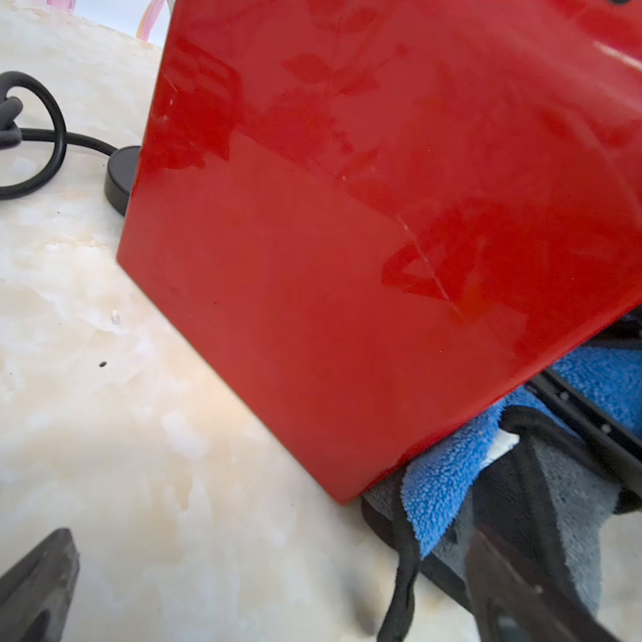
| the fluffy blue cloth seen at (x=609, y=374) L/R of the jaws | right |
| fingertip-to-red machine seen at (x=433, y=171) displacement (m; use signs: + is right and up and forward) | [0.047, 0.074, 0.059] |
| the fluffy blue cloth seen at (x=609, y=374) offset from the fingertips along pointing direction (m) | 0.058 |
